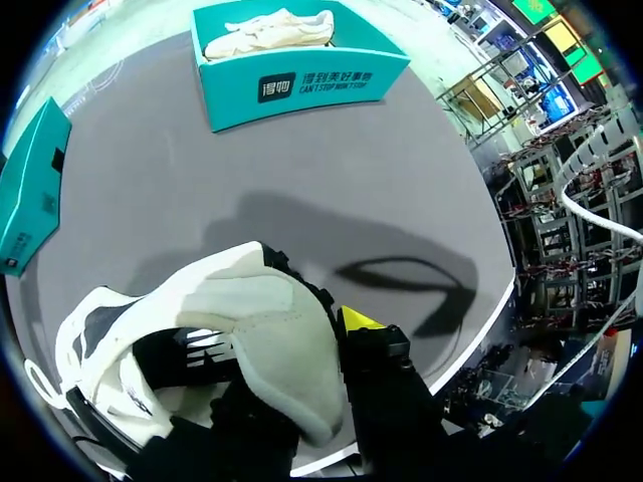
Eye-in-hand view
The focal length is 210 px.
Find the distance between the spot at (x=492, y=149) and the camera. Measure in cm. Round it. about 202 cm
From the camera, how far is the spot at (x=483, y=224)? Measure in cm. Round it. about 45 cm
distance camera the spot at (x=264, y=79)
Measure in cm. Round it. about 23 cm
